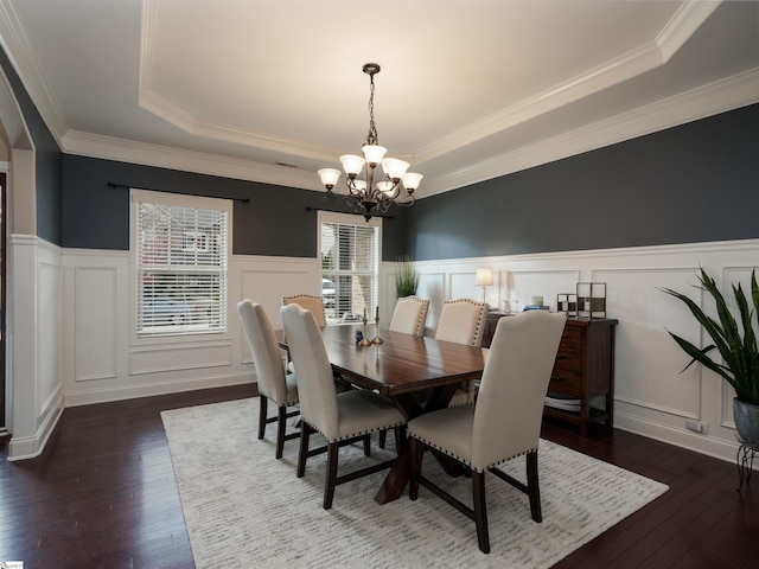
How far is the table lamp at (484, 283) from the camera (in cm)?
428.1
